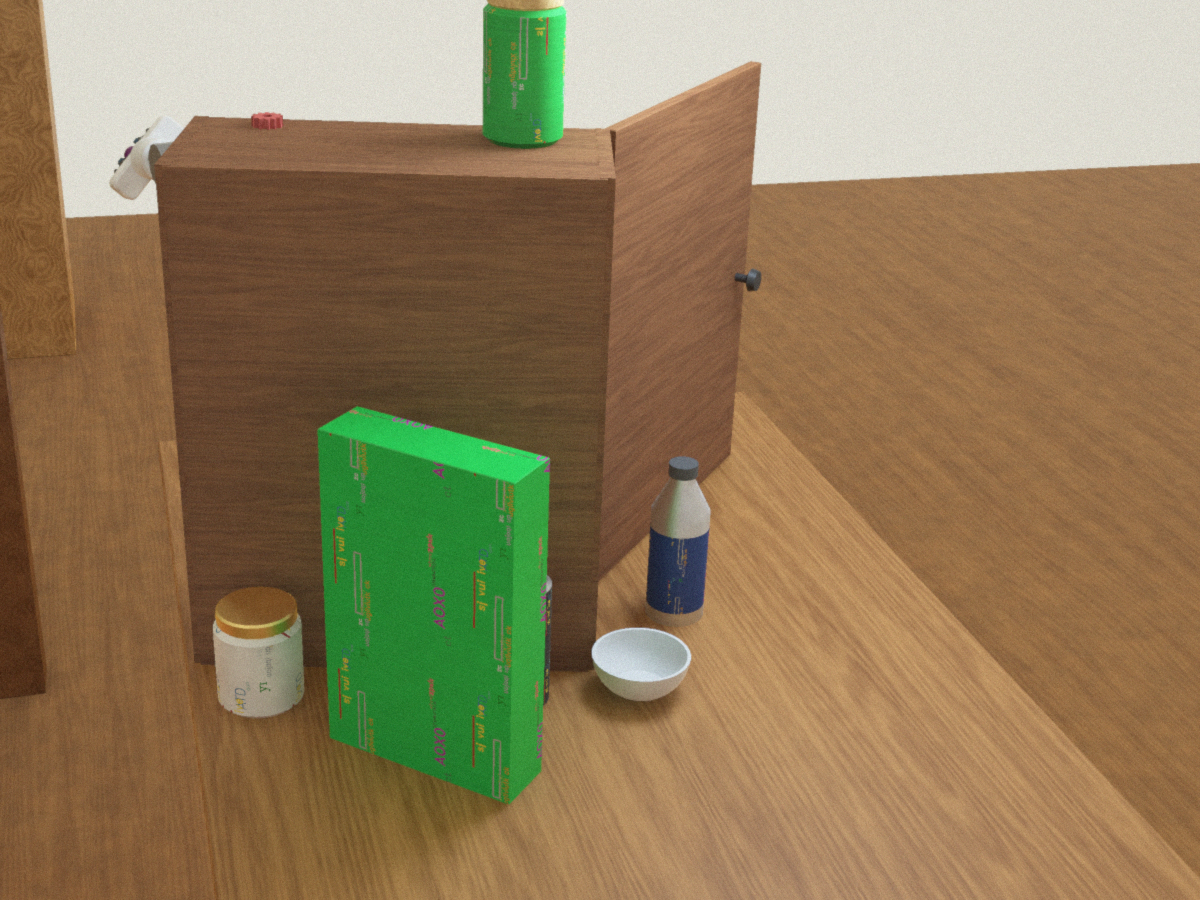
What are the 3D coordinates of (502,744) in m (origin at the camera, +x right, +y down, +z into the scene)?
(-0.084, 0.252, 1.395)

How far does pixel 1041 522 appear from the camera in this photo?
398.7 centimetres

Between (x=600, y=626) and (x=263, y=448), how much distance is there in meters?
0.409

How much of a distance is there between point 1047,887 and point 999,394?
11.459ft

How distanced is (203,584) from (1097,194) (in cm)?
576.7

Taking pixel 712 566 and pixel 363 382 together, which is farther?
pixel 712 566

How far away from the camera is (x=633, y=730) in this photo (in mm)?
1527

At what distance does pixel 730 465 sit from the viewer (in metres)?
2.055

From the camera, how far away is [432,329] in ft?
4.775

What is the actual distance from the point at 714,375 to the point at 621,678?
0.534m

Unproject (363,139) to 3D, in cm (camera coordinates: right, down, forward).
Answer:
(-21.7, -28.4, 149.1)

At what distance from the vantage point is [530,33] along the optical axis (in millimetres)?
1433

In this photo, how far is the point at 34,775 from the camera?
293.4cm

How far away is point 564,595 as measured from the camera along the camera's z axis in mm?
1576

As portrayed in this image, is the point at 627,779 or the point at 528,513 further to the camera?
the point at 627,779

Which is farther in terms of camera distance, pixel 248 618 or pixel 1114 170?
pixel 1114 170

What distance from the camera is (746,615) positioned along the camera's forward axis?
172.4cm
